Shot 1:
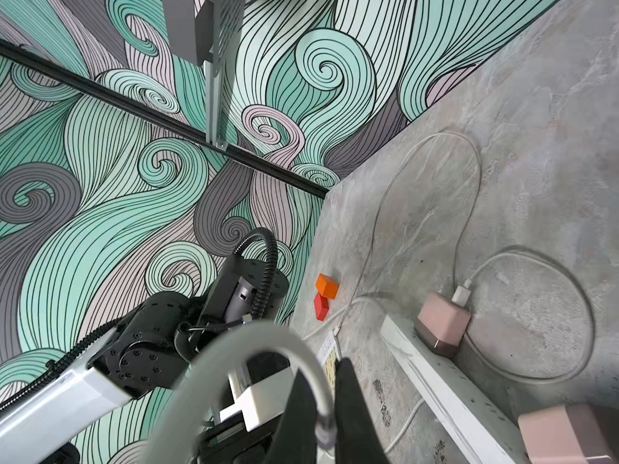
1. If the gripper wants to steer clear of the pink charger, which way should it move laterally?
left
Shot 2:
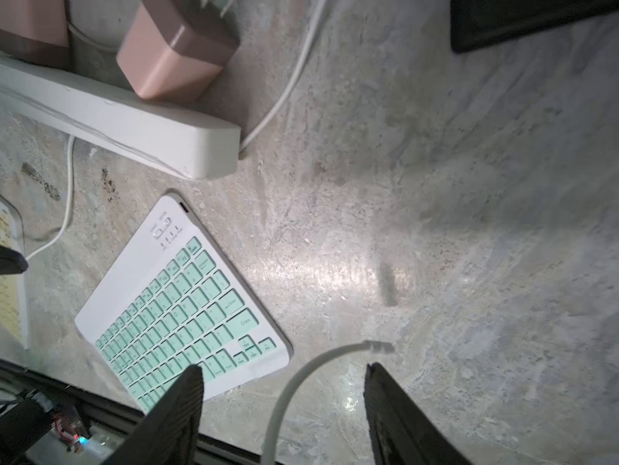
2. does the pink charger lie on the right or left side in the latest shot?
left
